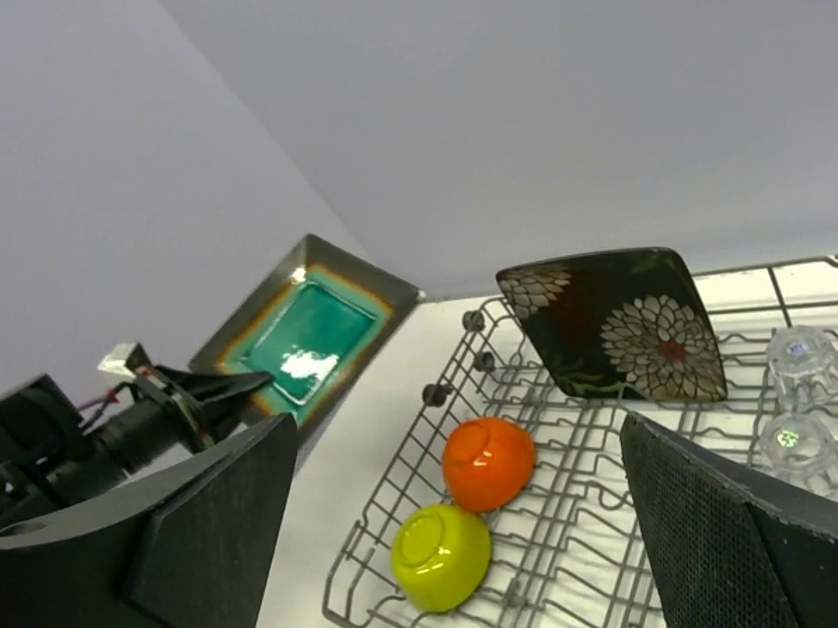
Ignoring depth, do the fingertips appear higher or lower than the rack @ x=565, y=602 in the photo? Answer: The fingertips are higher in the photo.
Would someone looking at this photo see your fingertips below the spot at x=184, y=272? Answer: Yes.
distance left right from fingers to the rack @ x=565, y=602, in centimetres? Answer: My estimate is 9.7 cm to the right.
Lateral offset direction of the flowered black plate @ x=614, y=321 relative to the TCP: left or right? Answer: Right for the flowered black plate @ x=614, y=321.
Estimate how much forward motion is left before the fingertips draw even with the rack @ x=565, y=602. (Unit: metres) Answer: I'd say 0.056 m.
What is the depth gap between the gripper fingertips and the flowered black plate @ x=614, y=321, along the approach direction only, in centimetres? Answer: Roughly 28.4 cm ahead of the tips.
